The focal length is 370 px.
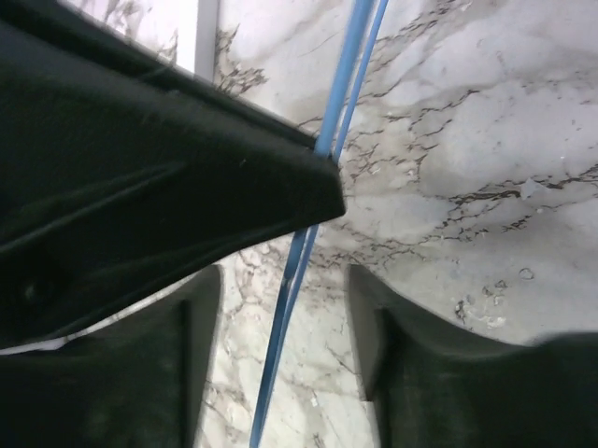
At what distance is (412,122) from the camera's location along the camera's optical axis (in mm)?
191

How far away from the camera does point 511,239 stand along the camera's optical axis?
0.163 m

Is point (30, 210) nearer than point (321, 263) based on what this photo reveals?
Yes

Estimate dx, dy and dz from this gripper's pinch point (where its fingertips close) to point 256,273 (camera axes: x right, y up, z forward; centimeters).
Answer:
(-2.8, -2.0, 14.2)

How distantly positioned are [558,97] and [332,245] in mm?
138

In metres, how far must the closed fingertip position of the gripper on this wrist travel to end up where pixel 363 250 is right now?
0.082

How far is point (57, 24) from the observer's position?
6.7 centimetres

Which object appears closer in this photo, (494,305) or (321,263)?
(494,305)

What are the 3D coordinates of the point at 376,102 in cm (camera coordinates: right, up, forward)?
(4.2, 6.9, 20.5)

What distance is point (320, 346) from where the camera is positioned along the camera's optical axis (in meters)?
0.249

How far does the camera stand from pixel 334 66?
0.224 meters

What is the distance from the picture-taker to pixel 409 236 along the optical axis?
197mm

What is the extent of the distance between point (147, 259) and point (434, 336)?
6.6 cm

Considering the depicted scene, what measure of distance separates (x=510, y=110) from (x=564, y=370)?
15.5 centimetres

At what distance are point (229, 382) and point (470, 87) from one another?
29.7 centimetres

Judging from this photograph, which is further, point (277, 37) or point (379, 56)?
point (277, 37)

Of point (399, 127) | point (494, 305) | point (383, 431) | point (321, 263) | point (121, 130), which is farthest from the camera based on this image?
point (321, 263)

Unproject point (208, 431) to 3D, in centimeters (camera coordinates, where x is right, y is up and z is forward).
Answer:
(-9.2, -20.6, 36.4)

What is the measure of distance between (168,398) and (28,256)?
45 mm

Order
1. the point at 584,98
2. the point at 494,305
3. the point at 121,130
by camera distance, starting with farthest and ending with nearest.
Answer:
the point at 494,305 > the point at 584,98 > the point at 121,130

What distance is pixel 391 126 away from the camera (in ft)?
0.655

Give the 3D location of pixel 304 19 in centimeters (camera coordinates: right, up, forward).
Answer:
(0.2, 13.4, 23.7)

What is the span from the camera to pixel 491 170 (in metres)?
0.167

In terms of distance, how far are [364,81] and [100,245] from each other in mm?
175

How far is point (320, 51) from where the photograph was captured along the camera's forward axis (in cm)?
23.0

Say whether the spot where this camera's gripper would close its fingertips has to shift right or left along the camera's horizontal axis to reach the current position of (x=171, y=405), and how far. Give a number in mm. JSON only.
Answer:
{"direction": "left", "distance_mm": 25}

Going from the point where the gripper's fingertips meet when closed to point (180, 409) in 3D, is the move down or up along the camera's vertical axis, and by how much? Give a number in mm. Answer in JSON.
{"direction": "down", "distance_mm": 30}
